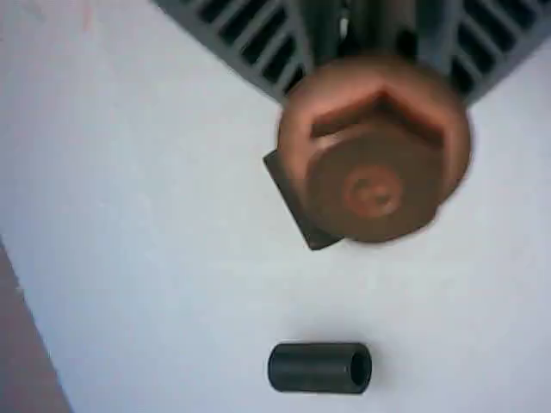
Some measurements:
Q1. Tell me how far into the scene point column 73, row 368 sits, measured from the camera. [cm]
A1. 19.2

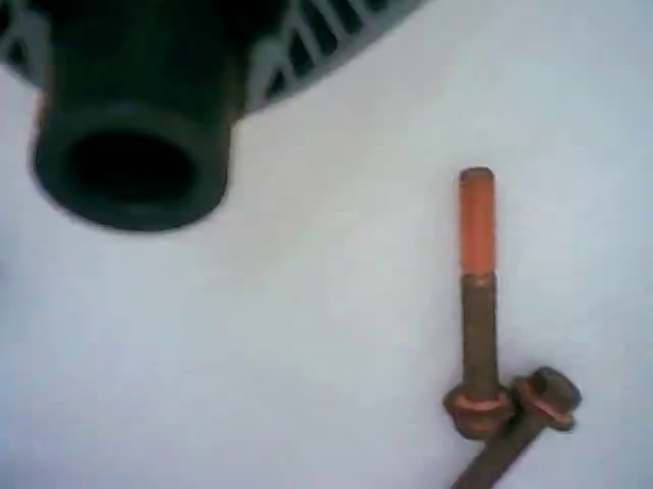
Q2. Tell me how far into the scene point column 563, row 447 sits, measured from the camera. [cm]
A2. 22.8

